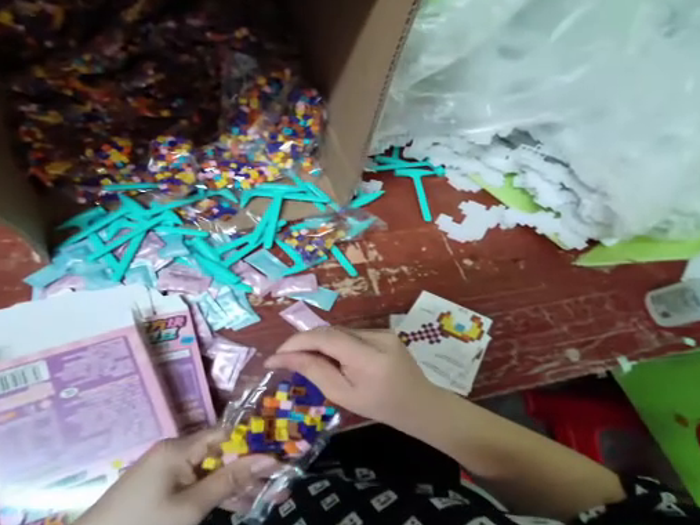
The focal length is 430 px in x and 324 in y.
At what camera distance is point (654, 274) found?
23.36 inches

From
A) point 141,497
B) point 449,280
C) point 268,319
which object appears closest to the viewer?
point 141,497

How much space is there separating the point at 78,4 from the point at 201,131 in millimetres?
207

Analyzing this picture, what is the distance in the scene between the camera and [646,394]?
66.6 centimetres

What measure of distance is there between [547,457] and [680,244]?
33.4 cm

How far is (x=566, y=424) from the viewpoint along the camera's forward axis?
41.47 inches

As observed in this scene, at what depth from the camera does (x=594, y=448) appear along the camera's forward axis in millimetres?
956

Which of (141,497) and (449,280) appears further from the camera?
(449,280)

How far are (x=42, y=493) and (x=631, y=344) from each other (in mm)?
612

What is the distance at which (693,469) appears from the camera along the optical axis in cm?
62.7

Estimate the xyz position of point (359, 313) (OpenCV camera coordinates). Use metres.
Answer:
(0.011, 0.077, 0.499)

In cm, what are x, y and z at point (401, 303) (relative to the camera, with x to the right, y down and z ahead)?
(6.0, 6.4, 51.4)

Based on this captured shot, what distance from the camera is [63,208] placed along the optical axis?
48.7 cm

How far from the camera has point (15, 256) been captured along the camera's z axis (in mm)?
470

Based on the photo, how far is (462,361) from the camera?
1.537 ft

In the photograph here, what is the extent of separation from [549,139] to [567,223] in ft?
0.483

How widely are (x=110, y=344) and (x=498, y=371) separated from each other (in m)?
0.397

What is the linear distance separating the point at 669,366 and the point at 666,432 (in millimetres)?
152

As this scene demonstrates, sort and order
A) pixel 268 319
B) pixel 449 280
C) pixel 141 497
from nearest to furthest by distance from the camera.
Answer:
pixel 141 497 → pixel 268 319 → pixel 449 280

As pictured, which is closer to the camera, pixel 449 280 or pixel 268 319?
pixel 268 319

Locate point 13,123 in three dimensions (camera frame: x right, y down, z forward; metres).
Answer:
(-0.380, -0.210, 0.471)

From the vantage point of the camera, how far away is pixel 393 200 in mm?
586
